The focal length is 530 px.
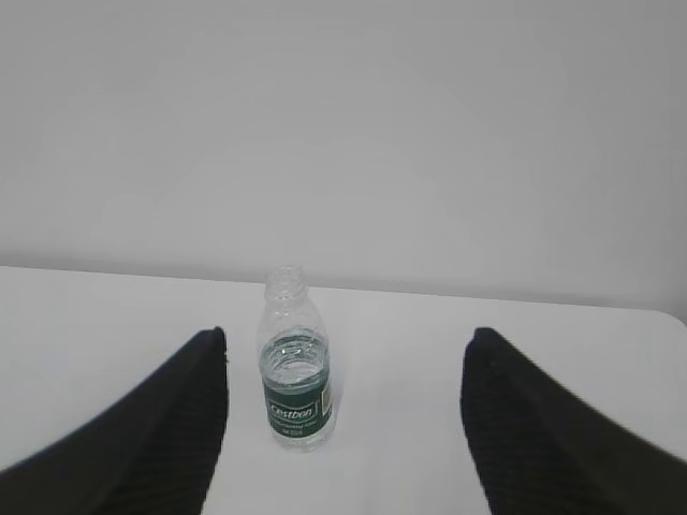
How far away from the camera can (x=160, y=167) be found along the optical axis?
24.27 inches

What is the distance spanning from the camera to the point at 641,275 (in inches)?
23.39

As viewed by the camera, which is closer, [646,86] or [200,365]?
[200,365]

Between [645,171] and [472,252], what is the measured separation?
7.57 inches

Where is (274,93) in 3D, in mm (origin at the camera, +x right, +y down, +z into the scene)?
(-73, -146, 536)

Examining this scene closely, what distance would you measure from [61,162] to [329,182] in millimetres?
325

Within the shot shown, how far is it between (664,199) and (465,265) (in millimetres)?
214

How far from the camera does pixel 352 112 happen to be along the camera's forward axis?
534 mm

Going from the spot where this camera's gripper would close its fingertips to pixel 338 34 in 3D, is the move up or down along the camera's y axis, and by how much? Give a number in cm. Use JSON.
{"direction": "up", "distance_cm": 21.3}

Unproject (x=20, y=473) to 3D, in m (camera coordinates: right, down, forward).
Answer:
(-0.041, 0.030, 0.067)

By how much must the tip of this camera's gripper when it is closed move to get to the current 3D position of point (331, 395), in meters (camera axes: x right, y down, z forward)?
(-0.012, 0.110, 0.333)

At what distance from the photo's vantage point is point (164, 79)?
0.547 meters

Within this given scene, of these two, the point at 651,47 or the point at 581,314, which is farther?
the point at 581,314

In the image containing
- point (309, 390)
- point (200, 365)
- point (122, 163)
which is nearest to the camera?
point (200, 365)

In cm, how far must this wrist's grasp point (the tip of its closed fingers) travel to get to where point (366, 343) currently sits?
45.9

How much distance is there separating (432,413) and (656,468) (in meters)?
0.446

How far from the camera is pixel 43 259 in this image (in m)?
0.742

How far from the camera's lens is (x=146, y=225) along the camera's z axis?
0.674 meters

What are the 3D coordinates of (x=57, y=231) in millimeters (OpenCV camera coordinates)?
(-383, -9, 705)

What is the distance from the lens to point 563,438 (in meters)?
0.076

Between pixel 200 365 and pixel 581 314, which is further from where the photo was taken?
pixel 581 314

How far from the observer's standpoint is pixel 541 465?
0.258ft

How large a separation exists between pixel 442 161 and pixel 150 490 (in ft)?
1.657

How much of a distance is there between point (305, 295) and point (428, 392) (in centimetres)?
18.2

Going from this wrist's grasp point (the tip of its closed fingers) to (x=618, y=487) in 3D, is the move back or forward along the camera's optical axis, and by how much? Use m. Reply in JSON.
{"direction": "back", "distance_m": 0.058}

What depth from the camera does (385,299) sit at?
62.9 centimetres

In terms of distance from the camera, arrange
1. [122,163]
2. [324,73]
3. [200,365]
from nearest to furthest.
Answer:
[200,365], [324,73], [122,163]
